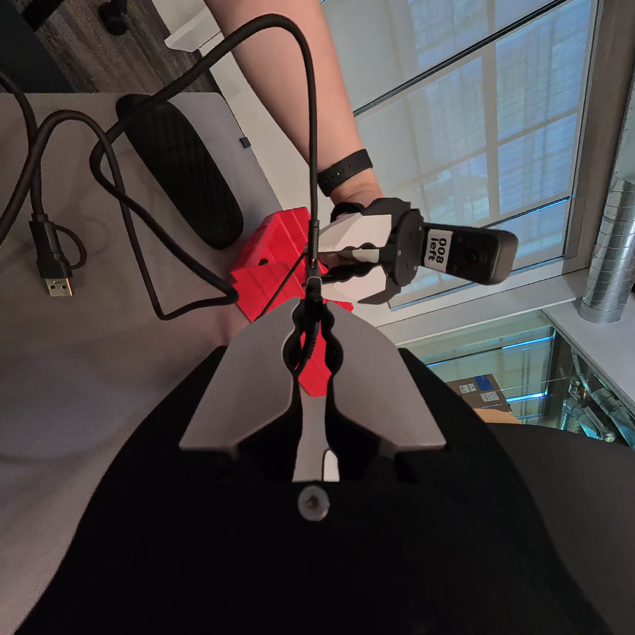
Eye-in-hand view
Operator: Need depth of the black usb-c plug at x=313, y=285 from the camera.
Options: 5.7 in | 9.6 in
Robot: 5.7 in
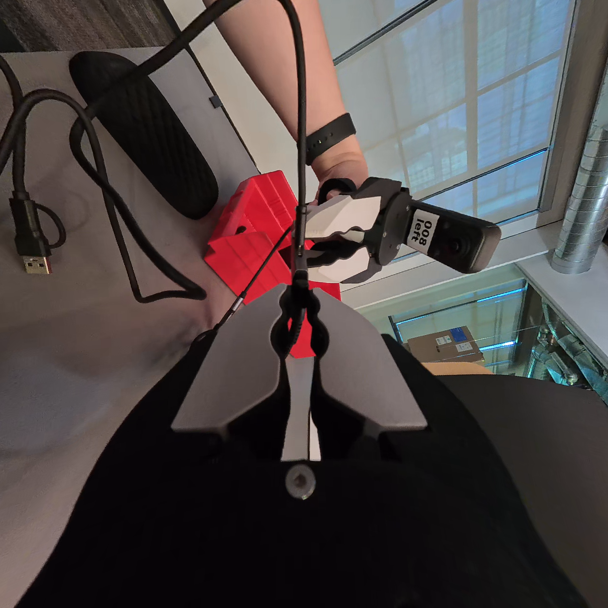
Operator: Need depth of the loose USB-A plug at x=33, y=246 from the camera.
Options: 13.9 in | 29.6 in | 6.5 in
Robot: 6.5 in
